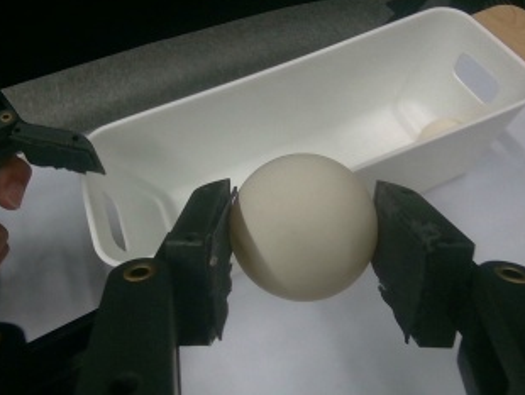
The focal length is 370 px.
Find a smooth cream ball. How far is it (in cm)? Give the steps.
Location: (303, 221)
Edges: (231, 228), (376, 228)
Span in pixels = 376 - 231 = 145 px
Physical span ≈ 3.6 cm
Depth = focal length * physical span / span in pixels = 370 * 3.6 / 145 = 9.2 cm
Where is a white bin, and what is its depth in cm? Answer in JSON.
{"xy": [344, 104], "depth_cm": 30.6}
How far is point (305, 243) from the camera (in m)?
0.087
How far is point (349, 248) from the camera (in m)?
0.088
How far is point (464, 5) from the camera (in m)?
1.311
